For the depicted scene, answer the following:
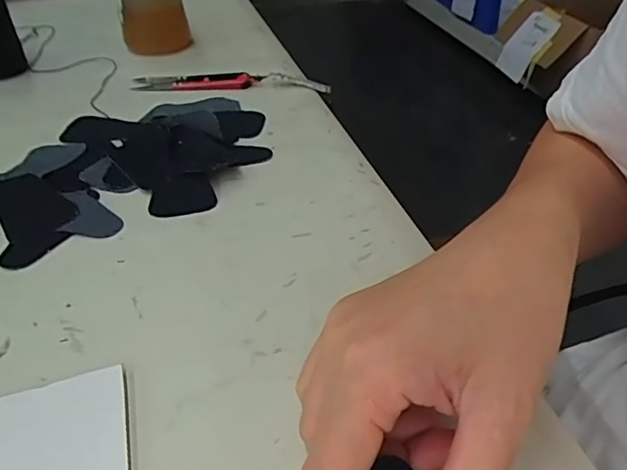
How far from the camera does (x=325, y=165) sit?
38.9 cm

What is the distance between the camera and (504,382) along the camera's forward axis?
0.18 meters

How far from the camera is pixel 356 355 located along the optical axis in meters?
0.18

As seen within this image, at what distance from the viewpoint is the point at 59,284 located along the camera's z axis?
0.991 feet

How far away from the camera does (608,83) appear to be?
271 mm

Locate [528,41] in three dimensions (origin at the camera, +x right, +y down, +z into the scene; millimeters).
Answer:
(707, -635, 1789)

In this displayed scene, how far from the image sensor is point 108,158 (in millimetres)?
394

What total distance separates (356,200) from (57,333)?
0.619 ft

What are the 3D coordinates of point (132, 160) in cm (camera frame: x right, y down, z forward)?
(-12.7, -5.2, 39.0)

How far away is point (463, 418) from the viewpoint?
18.1cm

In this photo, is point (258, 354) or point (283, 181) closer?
point (258, 354)

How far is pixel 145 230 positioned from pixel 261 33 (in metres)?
0.36

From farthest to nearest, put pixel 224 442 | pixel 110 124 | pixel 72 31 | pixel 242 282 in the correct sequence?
pixel 72 31
pixel 110 124
pixel 242 282
pixel 224 442

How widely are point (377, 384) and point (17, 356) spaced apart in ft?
0.61

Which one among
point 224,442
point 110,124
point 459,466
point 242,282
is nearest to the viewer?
point 459,466

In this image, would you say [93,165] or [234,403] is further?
[93,165]

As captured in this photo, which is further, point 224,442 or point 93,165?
point 93,165

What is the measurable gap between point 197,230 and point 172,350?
0.09 meters

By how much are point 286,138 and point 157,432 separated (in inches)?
9.81

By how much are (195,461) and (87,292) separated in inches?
4.76

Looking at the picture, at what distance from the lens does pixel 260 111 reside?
0.45 m

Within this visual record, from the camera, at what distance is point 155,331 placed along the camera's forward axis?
0.28m

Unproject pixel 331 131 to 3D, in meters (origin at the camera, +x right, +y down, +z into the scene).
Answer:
(0.014, -0.079, 0.419)
